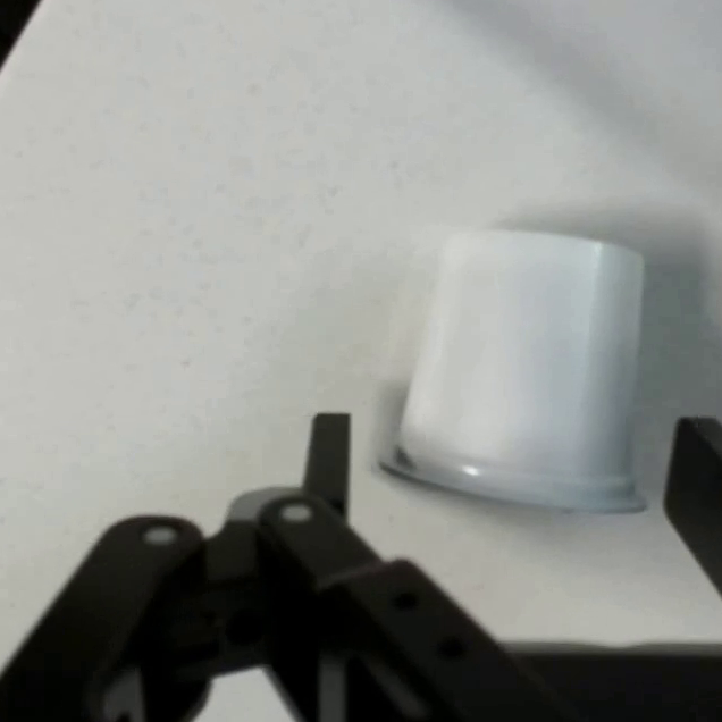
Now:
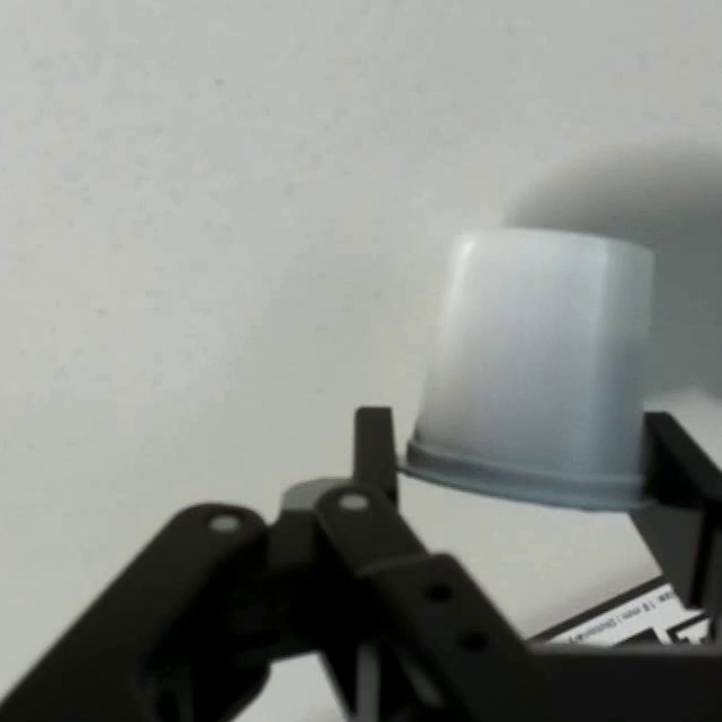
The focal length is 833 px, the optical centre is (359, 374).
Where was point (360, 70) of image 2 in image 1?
[380, 311]
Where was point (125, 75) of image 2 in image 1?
[163, 314]
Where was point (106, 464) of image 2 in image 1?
hidden
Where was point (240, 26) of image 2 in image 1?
[272, 272]
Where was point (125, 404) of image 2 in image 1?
hidden
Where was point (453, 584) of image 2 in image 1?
on the gripper
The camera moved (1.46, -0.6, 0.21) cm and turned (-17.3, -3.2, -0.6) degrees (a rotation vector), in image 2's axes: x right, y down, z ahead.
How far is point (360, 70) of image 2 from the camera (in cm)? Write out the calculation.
Same point in image 1: (380, 311)
Lens distortion: small
Corrected for the turn = (380, 311) rotated by (17.3, 3.2, 0.6) degrees = (432, 44)
Disparity in x = 432 - 360 = 72 px
Pixels from centre = 432 - 359 = 73 px
Depth = (focal length * move right - pixels from centre * move ahead) / disparity = (833 * 1.46 - 73 * 0.21) / 72 = (1216.18 - 15.33) / 72 = 1200.85 / 72 = 16.7 cm
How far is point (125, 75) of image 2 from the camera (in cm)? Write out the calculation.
Same point in image 1: (163, 314)
Lens distortion: small
Corrected for the turn = (163, 314) rotated by (17.3, 3.2, 0.6) degrees = (202, 48)
Disparity in x = 202 - 125 = 77 px
Pixels from centre = 202 - 359 = -157 px
Depth = (focal length * move right - pixels from centre * move ahead) / disparity = (833 * 1.46 - (-157) * 0.21) / 77 = (1216.18 - (-32.97)) / 77 = 1249.15 / 77 = 16.2 cm
